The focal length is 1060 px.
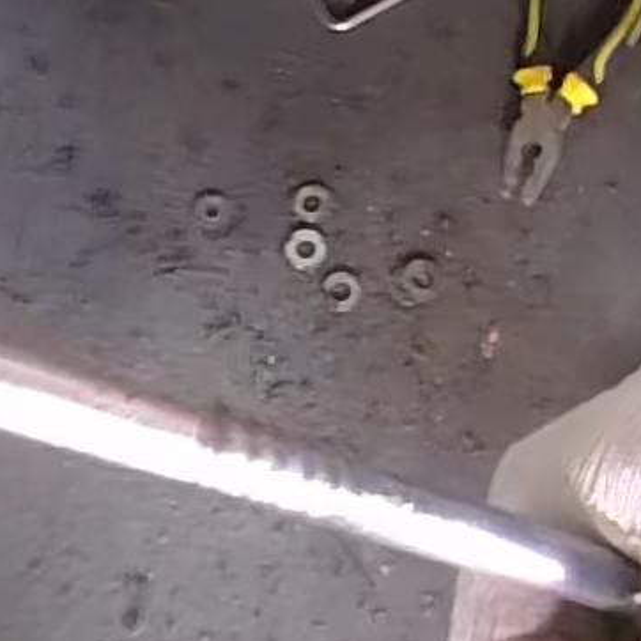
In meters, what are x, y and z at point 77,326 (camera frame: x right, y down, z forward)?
(-0.141, 0.002, 0.633)

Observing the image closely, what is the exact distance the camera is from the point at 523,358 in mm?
597

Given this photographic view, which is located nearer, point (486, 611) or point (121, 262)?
point (486, 611)

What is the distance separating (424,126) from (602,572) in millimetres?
423

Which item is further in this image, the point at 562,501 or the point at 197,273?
the point at 197,273

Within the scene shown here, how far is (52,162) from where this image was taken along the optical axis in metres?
0.670

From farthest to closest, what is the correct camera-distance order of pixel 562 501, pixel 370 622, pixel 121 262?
pixel 121 262
pixel 370 622
pixel 562 501

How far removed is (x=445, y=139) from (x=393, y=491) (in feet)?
1.412

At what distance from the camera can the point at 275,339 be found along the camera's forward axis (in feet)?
2.030

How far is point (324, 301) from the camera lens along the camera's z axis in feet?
2.038

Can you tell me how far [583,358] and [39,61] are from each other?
15.52 inches

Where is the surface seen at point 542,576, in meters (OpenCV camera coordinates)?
(0.052, 0.059, 0.252)

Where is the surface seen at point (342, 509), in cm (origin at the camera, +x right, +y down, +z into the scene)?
(0.5, 3.9, 23.1)

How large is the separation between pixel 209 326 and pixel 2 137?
191 mm

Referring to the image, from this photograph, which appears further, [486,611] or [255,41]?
[255,41]

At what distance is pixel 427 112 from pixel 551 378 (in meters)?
0.180

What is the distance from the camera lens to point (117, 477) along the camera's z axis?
24.09 inches

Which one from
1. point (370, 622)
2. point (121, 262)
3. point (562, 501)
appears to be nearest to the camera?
point (562, 501)

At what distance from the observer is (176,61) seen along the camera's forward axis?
67.7 cm

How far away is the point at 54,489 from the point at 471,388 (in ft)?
0.783

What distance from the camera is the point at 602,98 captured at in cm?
61.7

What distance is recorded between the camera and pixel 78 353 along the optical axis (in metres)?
0.624

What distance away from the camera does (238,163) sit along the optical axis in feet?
2.139
